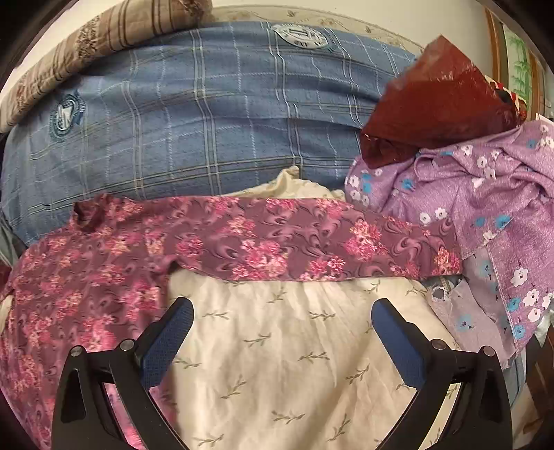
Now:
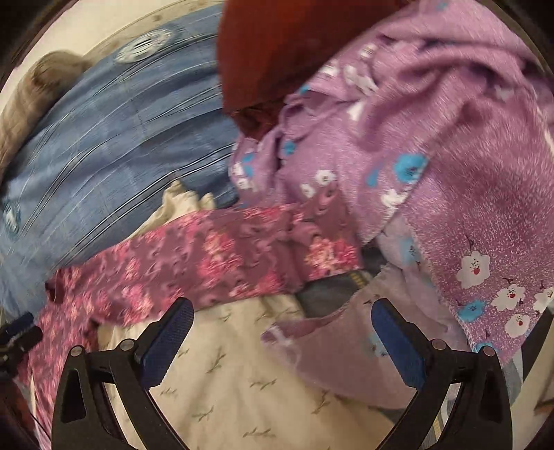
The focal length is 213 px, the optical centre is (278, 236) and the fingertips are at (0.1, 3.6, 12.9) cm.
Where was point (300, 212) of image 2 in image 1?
[426, 229]
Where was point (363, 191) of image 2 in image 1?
[469, 228]
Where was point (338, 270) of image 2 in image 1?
[448, 271]
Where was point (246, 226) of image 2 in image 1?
[394, 226]
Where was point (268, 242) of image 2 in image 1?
[415, 241]
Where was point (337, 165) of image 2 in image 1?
[454, 209]
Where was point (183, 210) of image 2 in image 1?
[311, 194]
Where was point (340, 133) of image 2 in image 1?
[461, 190]
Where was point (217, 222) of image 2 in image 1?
[367, 215]
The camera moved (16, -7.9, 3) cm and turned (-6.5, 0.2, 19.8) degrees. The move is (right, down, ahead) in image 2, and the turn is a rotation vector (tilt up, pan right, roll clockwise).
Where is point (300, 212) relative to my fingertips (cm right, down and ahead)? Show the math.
Same point in image 1: (426, 229)
Lens distortion: too large to triangulate
Estimated depth ≈ 19.8 cm
Right of the camera = (x - centre x) × depth / focal length = (300 - 278) × 19.8 / 213 = 2.0 cm
Down from the camera = (y - centre y) × depth / focal length = (212 - 236) × 19.8 / 213 = -2.2 cm
Offset = (right, down, depth) - fingertips = (2.0, -2.2, 19.8) - (0.1, 3.6, 12.9) = (1.9, -5.8, 6.9) cm
Between the fingers? no
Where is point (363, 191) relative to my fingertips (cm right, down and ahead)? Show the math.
Same point in image 1: (469, 228)
Lens distortion: too large to triangulate
Estimated depth ≈ 14.6 cm
Right of the camera ≈ 6.3 cm
Down from the camera ≈ -3.3 cm
Offset = (right, down, depth) - fingertips = (6.3, -3.3, 14.6) - (0.1, 3.6, 12.9) = (6.2, -6.9, 1.7) cm
Between the fingers? no
